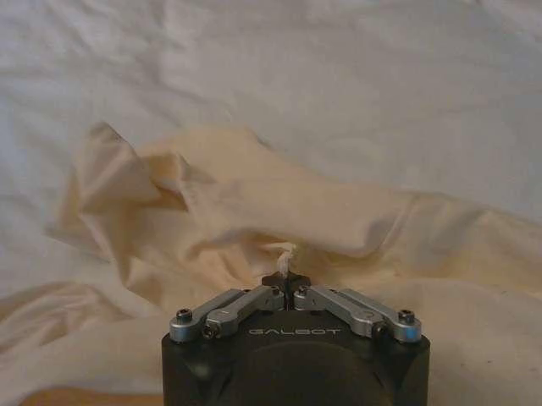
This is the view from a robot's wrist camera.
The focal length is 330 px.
Let me check the distance from the clothes at (255, 203) to the point at (31, 38). Use meters. approximately 0.662 m
Let me check the distance from the point at (48, 152) to the point at (355, 52). Use meters. approximately 0.426 m
Let me check the distance from the point at (300, 161) to the point at (179, 28). Use meters. approximately 0.408 m
Let me check the distance from the point at (131, 108) to the point at (409, 160). Use meters. approximately 0.348 m
Note to self: check how much farther the point at (131, 108) is from the camera than the clothes at (255, 203). Use meters. approximately 0.178 m
In terms of distance from the camera, by what margin does the point at (355, 52) exceed the point at (409, 160) (meters)? approximately 0.131 m
How far away does the point at (48, 152) sit from the point where this was shot (meters)? approximately 0.392 m
